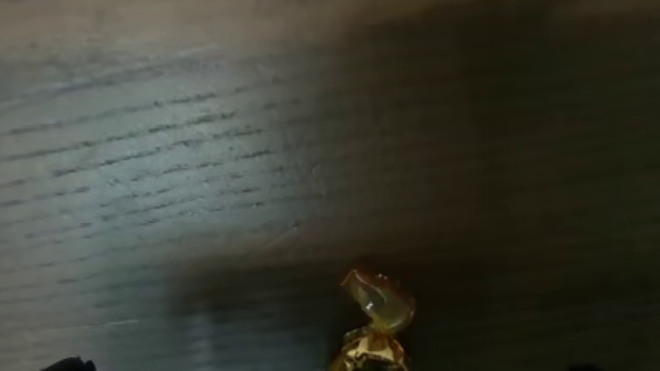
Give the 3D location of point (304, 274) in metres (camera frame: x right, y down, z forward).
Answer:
(-0.006, 0.022, 0.122)

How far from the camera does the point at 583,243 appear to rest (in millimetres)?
123

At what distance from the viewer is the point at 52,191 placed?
4.66 inches

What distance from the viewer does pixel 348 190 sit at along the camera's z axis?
120 mm

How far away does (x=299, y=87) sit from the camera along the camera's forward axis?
117 millimetres

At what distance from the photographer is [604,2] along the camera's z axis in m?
0.12

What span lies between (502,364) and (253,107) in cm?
8.9

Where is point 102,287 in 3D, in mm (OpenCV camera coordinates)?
(-55, 25, 121)

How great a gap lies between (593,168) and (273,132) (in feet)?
0.26

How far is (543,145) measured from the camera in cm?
12.0

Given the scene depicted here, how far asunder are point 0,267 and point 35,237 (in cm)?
1.2

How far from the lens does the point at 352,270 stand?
0.400 feet

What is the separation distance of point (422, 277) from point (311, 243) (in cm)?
2.9

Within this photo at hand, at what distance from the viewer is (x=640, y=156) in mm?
121

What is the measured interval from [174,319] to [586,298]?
0.10 metres

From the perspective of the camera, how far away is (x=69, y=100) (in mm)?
116

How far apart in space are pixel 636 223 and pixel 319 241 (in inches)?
3.10

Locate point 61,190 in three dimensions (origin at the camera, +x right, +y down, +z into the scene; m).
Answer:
(-0.064, 0.001, 0.118)
